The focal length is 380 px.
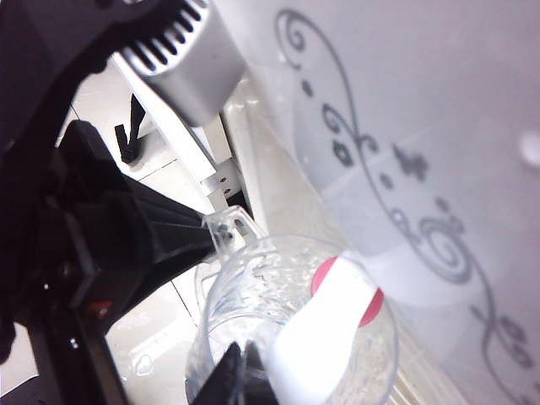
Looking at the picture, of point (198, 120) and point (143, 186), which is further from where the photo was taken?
point (143, 186)

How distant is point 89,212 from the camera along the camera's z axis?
11.8 cm

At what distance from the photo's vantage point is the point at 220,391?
0.254 ft

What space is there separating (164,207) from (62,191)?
0.041 metres

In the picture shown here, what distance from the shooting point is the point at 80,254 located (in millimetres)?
106

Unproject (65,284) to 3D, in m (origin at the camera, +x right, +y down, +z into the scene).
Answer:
(-0.055, 0.022, 0.102)

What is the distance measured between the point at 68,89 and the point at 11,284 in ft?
0.207

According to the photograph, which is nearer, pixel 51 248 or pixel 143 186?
pixel 51 248

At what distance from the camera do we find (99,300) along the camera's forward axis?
0.364 ft

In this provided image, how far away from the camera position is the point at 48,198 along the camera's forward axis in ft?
0.439

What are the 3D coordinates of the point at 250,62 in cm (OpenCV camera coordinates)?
(-0.6, -3.3, 9.3)

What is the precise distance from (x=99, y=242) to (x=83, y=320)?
0.022 meters

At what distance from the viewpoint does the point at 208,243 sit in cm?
17.3

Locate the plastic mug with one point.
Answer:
(253, 291)

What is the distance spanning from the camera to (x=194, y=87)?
0.089m

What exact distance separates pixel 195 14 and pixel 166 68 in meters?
0.013

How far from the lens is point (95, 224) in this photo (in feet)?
0.381

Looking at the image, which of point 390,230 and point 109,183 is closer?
point 390,230
